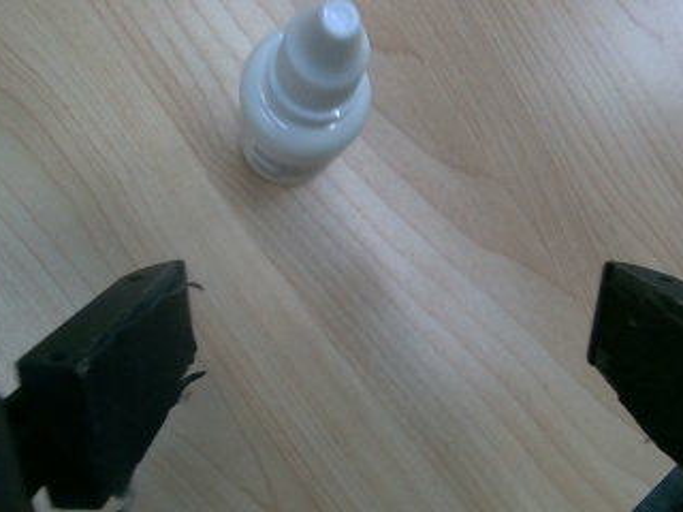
Question: In this photo, does pixel (195,455) lie less than 6 cm from the point the shot was taken from?
Answer: nope

Question: Pixel (385,233) — depth (centimetres)?
Answer: 16.0 cm

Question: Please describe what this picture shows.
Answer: The picture shows a small white bottle with a tapered cap standing on a light wood-grain surface, with two dark gripper jaws visible at the lower left and right.

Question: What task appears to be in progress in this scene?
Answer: An open gripper appears to be positioned to pick up a small white bottle.

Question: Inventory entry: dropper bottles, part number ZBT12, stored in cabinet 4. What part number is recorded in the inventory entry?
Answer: Part number ZBT12

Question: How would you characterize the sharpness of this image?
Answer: The image is somewhat soft and lacks fine detail.

Question: Which is closer to the camera if you compare the small white bottle at (304,94) and pixel (568,404)?
Answer: the small white bottle at (304,94)

